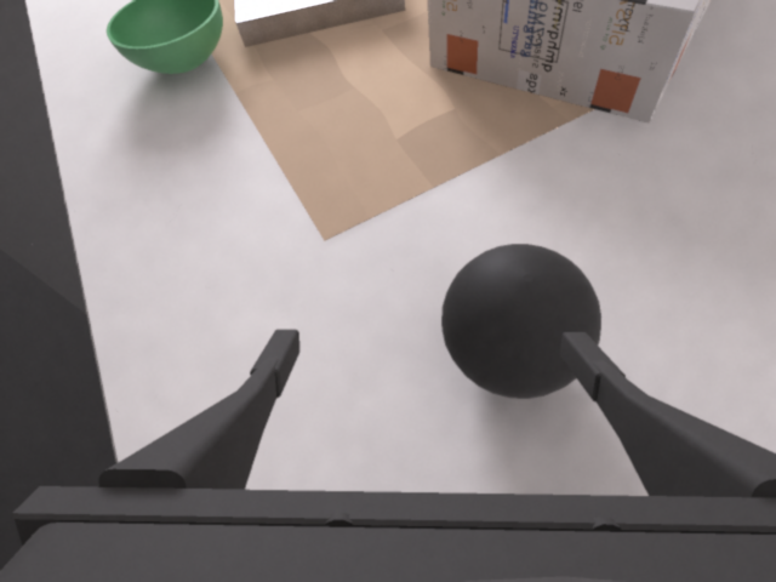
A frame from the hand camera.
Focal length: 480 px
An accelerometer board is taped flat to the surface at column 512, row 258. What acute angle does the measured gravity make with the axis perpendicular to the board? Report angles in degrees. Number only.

22

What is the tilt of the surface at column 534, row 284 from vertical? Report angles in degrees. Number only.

82

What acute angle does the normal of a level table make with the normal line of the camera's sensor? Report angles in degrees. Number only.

33

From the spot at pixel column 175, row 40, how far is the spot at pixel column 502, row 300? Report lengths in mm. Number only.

327

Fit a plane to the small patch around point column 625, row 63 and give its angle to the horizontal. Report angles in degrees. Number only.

90

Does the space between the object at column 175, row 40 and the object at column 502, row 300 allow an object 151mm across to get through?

Yes.

